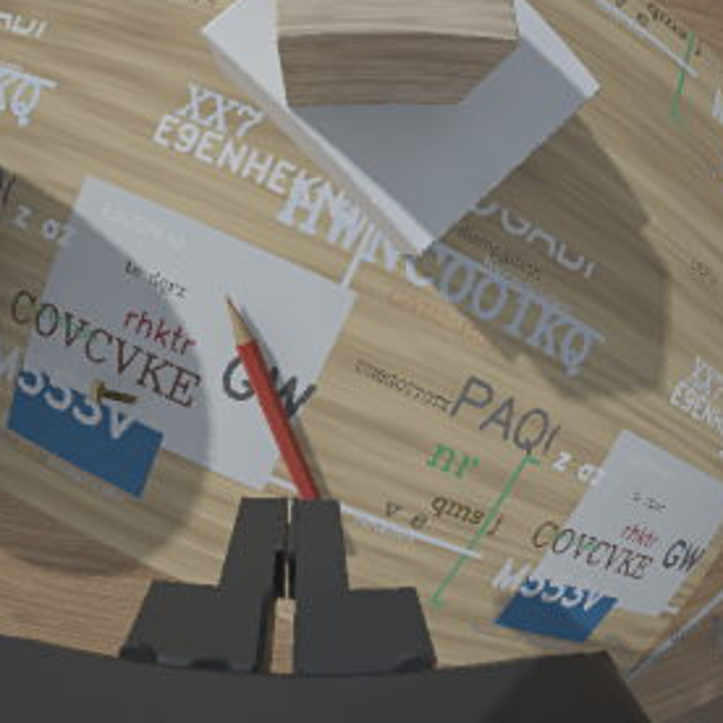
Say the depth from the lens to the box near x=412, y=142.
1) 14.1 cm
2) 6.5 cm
1

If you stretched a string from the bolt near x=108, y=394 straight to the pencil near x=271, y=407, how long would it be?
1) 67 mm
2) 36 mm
1

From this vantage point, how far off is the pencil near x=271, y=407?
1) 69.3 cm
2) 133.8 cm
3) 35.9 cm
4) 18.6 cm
4

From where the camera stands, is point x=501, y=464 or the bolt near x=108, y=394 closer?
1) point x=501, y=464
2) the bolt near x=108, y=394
2

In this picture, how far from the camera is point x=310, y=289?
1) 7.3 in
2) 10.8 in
1

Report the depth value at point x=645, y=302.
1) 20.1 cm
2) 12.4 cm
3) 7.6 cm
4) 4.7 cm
1

